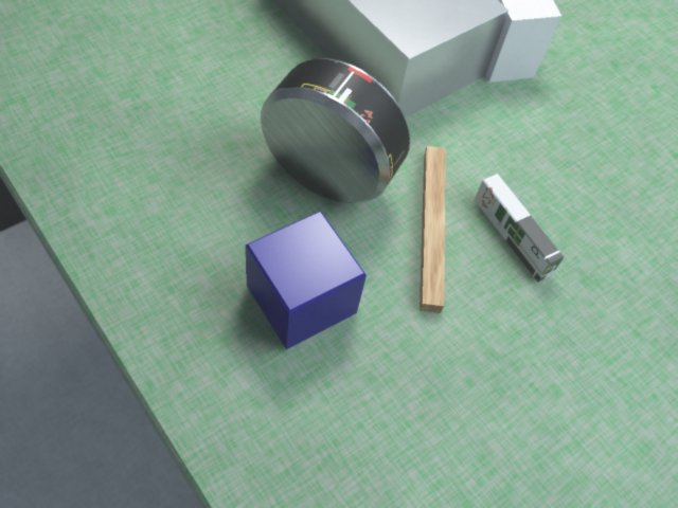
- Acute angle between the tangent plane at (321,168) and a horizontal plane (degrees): 90
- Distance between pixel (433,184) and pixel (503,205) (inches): 1.8
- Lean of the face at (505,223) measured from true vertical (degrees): 0
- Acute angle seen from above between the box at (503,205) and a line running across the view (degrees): 61
